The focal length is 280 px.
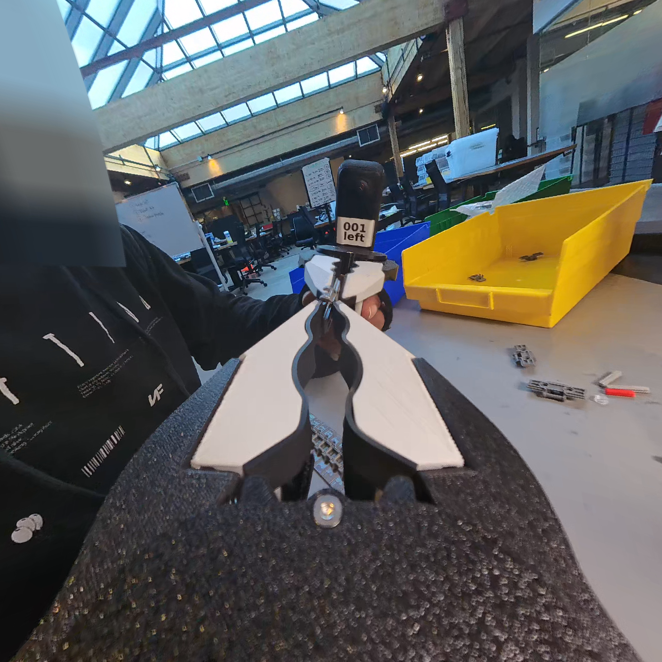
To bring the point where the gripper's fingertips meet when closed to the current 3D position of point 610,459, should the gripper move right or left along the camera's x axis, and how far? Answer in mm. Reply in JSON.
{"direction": "right", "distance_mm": 181}

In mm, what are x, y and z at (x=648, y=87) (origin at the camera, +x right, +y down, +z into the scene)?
(3725, -2862, 3263)

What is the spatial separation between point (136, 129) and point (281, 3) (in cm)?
302.6

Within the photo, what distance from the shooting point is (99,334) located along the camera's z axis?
252 millimetres

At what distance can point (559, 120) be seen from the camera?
4.277 metres

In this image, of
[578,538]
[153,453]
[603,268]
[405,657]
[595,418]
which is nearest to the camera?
[405,657]

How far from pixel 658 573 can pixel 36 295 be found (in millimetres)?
418

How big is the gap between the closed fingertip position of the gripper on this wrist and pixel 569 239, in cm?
27.0

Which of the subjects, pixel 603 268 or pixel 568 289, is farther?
pixel 603 268

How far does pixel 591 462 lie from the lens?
0.181 meters

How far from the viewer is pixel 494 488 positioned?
59 mm

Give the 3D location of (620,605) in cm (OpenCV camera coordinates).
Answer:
(13.0, 12.3, 12.4)

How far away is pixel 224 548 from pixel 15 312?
26.5 centimetres

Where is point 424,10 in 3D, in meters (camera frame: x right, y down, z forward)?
(1.272, -4.350, 3.774)

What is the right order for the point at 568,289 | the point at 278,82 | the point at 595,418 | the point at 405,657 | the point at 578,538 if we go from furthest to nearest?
the point at 278,82 > the point at 568,289 > the point at 595,418 > the point at 578,538 > the point at 405,657

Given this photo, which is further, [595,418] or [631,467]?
[595,418]

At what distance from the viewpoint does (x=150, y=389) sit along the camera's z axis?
0.938 ft

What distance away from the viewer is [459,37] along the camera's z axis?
3868 mm

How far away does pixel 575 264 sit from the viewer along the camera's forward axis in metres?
0.299

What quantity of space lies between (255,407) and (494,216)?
0.636 m

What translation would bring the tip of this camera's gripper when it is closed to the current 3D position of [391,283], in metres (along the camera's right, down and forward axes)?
(0.107, -0.069, 0.340)

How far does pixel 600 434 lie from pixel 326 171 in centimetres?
234.6

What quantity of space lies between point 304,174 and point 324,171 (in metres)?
0.191

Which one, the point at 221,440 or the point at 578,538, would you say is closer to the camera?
the point at 221,440

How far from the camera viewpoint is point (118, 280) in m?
0.305

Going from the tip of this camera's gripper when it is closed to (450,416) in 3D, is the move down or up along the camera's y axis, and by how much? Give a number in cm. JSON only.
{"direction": "down", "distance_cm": 3.7}

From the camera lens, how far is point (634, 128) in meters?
3.596
